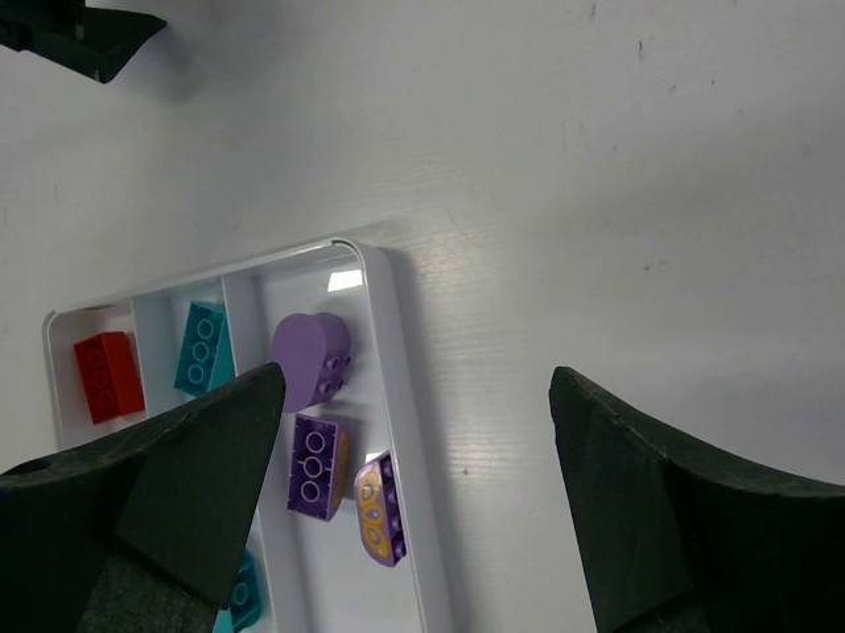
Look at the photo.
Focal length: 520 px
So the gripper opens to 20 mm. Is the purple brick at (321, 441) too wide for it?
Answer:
Yes
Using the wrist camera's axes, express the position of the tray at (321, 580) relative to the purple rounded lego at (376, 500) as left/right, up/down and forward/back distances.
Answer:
Left: 43 mm; down: 74 mm; forward: 49 mm
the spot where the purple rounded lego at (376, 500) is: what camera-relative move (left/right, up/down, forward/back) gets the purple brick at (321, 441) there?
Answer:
Right: 39 mm; down: 27 mm; back: 32 mm
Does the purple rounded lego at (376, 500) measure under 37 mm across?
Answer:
Yes
